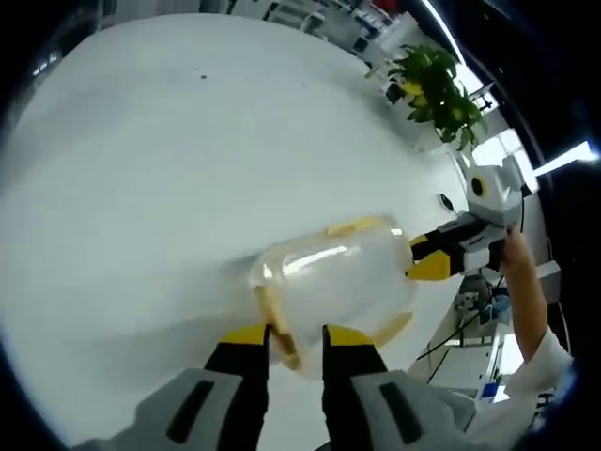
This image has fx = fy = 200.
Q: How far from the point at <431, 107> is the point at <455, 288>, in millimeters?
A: approx 528 mm
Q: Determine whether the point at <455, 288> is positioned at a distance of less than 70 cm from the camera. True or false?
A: True
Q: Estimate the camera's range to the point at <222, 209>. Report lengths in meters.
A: The depth is 0.192 m.
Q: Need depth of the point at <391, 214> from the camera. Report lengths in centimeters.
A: Roughly 33.6 cm.
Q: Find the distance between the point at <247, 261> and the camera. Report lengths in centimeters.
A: The depth is 19.1 cm.
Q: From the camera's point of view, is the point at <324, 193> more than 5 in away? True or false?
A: True
